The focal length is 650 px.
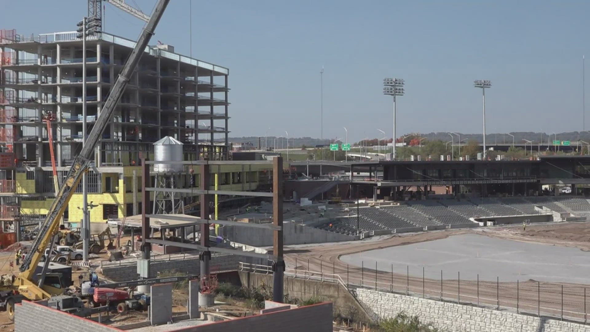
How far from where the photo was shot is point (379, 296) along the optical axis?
4178 cm

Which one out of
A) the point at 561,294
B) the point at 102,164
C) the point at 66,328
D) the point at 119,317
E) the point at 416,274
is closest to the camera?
the point at 66,328

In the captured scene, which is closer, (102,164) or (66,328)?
(66,328)

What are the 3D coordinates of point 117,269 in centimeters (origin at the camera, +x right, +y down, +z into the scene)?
(-1211, 709, 4438)

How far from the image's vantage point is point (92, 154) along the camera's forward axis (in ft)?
130

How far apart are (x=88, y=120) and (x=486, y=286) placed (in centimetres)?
5103

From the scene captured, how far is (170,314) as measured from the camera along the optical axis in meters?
31.2

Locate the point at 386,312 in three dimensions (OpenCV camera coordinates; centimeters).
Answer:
(579, 923, 4100)

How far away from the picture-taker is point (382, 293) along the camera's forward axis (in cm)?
4175

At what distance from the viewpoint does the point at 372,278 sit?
48906 mm

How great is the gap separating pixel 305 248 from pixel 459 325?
28861 millimetres

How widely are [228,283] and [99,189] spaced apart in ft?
96.7

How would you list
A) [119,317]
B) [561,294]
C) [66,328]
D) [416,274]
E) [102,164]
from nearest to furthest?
[66,328], [119,317], [561,294], [416,274], [102,164]

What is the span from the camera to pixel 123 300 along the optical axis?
34875 mm

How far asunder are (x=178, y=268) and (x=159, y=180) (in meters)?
8.82

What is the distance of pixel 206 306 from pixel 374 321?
1111 cm

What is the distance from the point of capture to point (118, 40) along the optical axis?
77062 mm

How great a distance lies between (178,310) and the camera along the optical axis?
35.8m

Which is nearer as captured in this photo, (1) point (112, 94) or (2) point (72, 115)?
(1) point (112, 94)

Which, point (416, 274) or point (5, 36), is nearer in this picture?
point (416, 274)

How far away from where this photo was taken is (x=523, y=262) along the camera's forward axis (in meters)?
58.6

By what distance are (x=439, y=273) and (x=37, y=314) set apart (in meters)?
33.3

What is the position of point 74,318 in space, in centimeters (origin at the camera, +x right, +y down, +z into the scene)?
(-862, 598, 2541)
